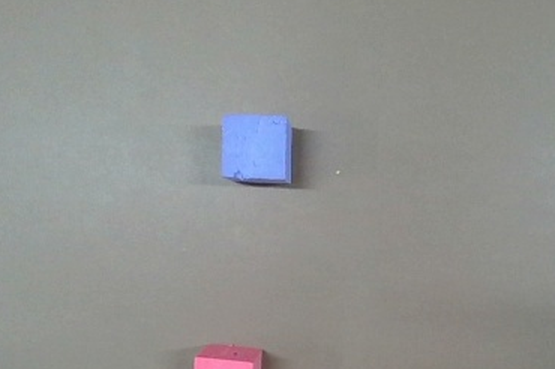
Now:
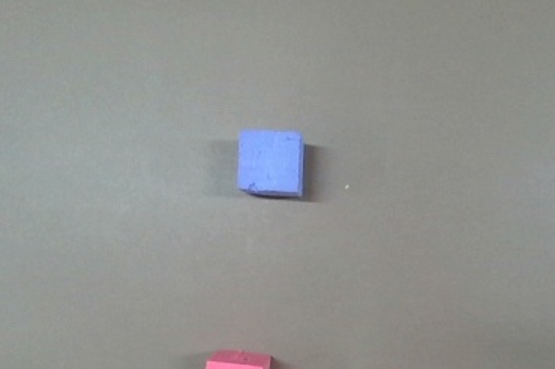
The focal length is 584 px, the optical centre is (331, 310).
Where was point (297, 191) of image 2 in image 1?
[286, 177]
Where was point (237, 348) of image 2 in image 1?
[228, 342]
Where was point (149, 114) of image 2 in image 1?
[129, 100]
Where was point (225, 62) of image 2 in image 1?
[207, 42]
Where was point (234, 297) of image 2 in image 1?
[223, 290]
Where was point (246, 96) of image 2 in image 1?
[230, 79]
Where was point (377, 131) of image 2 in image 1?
[368, 112]
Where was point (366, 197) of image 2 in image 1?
[358, 182]
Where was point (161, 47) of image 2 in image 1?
[139, 28]
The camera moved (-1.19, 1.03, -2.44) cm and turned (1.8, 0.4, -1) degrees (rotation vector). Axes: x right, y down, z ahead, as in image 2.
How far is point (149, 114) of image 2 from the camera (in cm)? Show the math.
Same point in image 1: (129, 100)
Lens distortion: small
Corrected for the turn = (129, 100) rotated by (-1.8, -0.4, 1) degrees = (130, 117)
Disparity in x = 130 − 149 = -19 px
Pixels from centre = 130 − 331 = -201 px
Depth = (focal length × move right − pixels from centre × move ahead) ÷ disparity = (584 × (-1.19) − (-201) × (-2.44)) ÷ (-19) = (-694.96 − 490.44) ÷ (-19) = -1185.4 ÷ (-19) = 62.4 cm
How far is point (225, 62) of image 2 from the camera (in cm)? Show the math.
Same point in image 1: (207, 42)
Lens distortion: small
Corrected for the turn = (207, 42) rotated by (-1.8, -0.4, 1) degrees = (209, 61)
Disparity in x = 209 − 225 = -16 px
Pixels from centre = 209 − 331 = -122 px
Depth = (focal length × move right − pixels from centre × move ahead) ÷ disparity = (584 × (-1.19) − (-122) × (-2.44)) ÷ (-16) = (-694.96 − 297.68) ÷ (-16) = -992.64 ÷ (-16) = 62.0 cm
